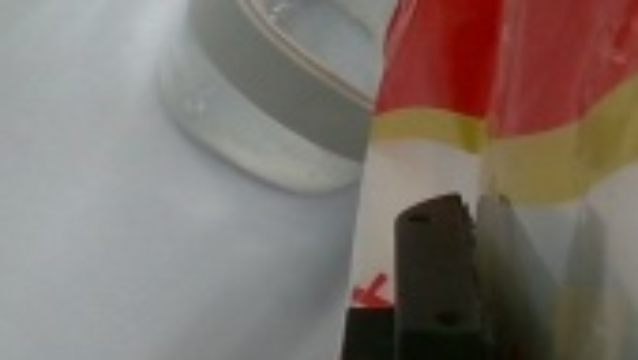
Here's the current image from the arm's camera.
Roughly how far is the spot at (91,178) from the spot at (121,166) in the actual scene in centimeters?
about 0.9 centimeters
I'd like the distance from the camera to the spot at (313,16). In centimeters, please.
about 28.2 centimeters
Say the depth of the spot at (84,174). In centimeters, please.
about 25.3 centimeters
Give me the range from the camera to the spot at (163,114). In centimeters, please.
about 26.3 centimeters
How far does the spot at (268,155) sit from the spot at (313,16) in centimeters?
about 5.2 centimeters
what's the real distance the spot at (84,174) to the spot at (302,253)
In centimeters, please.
about 7.1 centimeters
